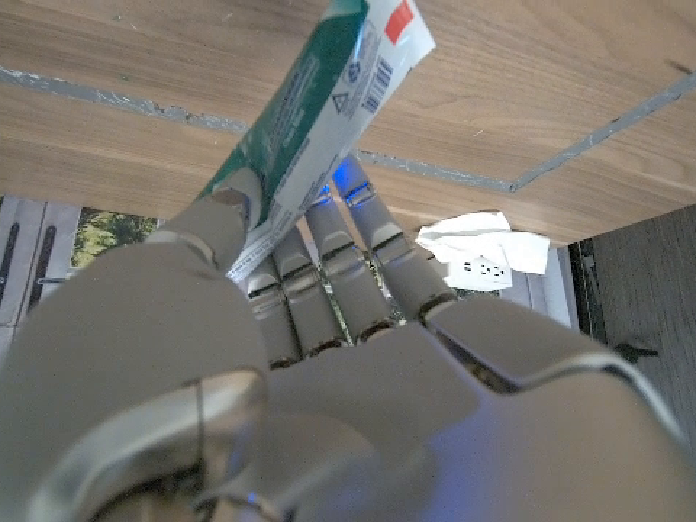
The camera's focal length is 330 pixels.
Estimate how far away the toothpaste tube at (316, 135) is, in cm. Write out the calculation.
Physical size ≈ 2.9 cm
Edge pixels: (271, 99), (343, 156)
Apparent size = √((343 − 271)² + (156 − 99)²) = 92 px
Depth = focal length × physical size / apparent size = 330 × 2.9 / 92 = 10.4 cm
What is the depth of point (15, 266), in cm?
46.2
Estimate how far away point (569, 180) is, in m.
0.351
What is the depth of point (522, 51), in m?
0.216
